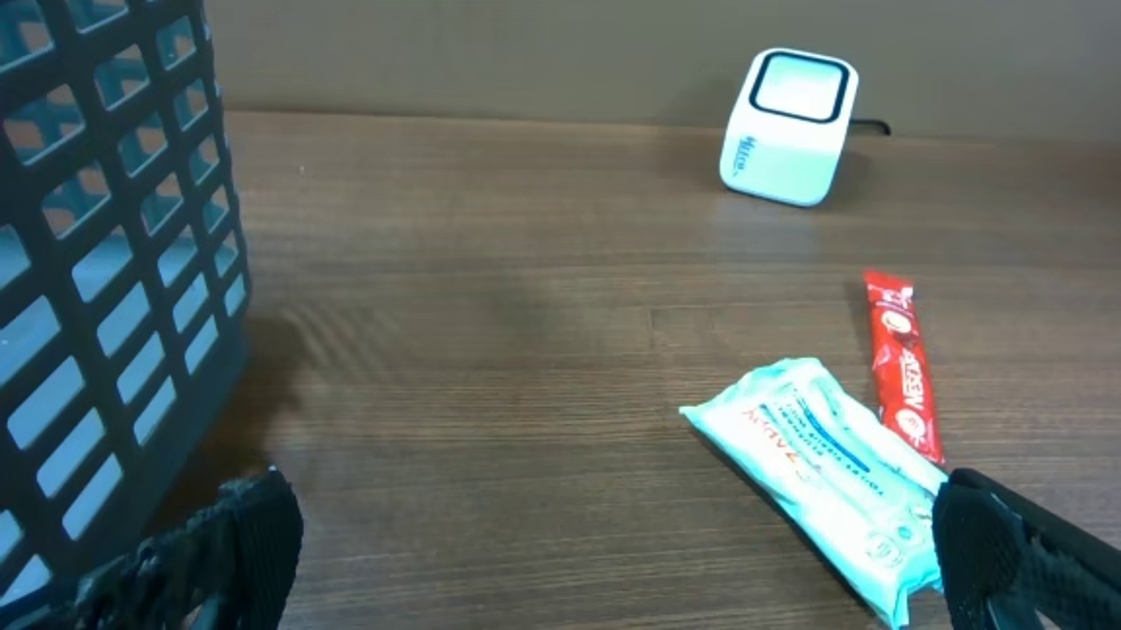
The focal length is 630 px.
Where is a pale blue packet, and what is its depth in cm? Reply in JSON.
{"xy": [853, 485], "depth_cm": 26.6}
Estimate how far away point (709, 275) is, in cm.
42.5
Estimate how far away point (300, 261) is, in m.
0.40
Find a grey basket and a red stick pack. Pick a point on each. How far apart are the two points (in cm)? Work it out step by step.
Grey basket: pixel (123, 247), depth ~ 21.3 cm
Red stick pack: pixel (902, 368), depth ~ 34.9 cm
Gap in the image plane ~ 32.9 cm
Depth gap = 34.9 - 21.3 = 13.6 cm
Total distance = sqrt(gap in the image plane**2 + depth gap**2) = sqrt(32.9**2 + 13.6**2) = 35.6 cm
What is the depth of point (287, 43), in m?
0.55
